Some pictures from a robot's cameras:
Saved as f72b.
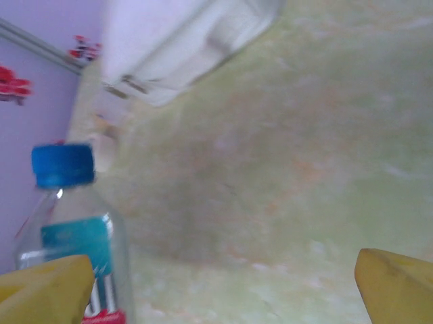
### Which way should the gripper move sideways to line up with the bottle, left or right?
left

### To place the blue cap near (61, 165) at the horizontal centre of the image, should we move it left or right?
right

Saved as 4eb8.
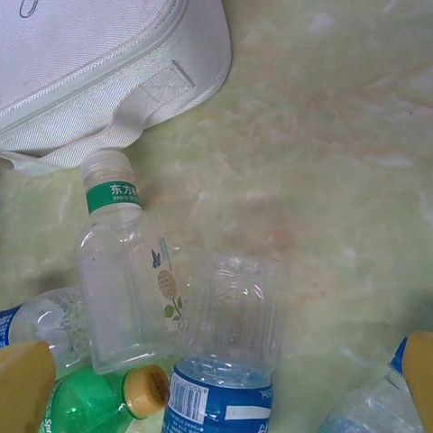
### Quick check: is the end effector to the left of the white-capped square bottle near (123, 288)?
no

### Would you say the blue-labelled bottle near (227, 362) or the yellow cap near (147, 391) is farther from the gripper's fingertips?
yellow cap

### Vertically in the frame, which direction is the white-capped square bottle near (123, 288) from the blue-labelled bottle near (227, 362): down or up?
up

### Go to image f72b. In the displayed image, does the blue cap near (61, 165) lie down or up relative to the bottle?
up

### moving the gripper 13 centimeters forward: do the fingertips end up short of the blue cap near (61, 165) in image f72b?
no

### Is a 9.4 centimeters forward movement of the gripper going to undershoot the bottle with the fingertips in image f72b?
no

